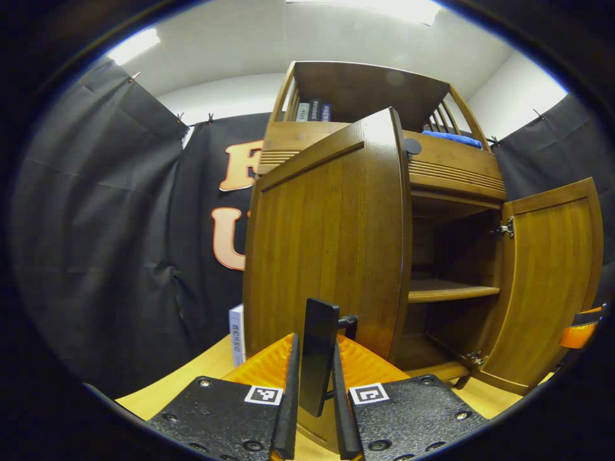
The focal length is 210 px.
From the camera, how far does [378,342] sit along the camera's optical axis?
0.12m

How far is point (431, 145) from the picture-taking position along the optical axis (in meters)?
0.35

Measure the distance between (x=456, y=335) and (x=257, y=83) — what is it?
215.7 centimetres

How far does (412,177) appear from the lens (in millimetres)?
341

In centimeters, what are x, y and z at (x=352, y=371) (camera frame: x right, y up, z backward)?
(2.2, -8.1, -8.0)

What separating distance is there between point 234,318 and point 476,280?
2.275 ft

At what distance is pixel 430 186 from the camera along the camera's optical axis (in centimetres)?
33.7

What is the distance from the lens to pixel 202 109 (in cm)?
122.5

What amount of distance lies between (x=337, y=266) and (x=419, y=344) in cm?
69.7

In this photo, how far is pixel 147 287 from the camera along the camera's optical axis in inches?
27.36

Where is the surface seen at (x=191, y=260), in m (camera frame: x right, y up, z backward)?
(-0.600, -0.175, -0.926)

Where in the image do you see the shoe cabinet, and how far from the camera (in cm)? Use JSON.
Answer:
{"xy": [450, 173], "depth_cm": 33.4}

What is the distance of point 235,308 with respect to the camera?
1.794ft

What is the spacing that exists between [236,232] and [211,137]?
68.4cm

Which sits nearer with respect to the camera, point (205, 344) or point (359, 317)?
point (359, 317)

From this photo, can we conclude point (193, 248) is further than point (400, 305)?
Yes

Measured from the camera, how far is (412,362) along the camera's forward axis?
0.44 m

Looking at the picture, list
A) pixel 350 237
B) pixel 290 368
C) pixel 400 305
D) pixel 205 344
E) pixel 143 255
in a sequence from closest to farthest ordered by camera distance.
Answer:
pixel 290 368
pixel 400 305
pixel 350 237
pixel 143 255
pixel 205 344
